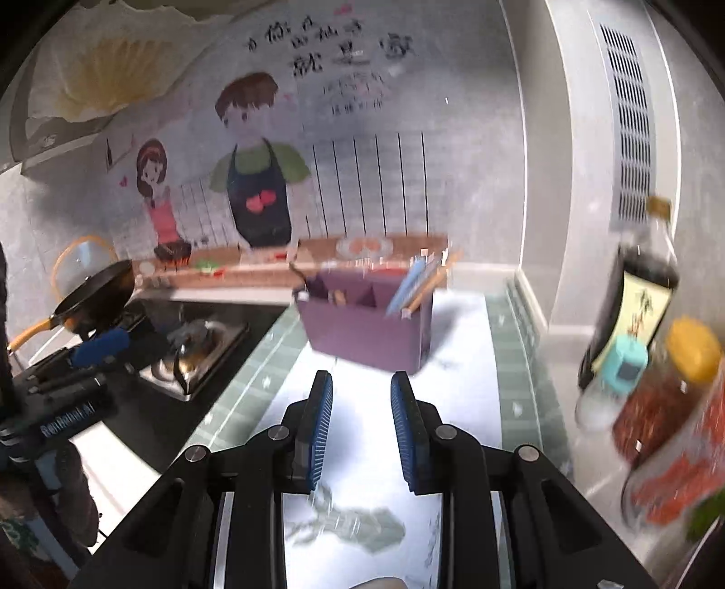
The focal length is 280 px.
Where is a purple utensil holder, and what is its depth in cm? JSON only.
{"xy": [356, 332], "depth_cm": 36.3}
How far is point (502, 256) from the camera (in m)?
0.481
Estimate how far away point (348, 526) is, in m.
0.205
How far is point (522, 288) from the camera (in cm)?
42.7
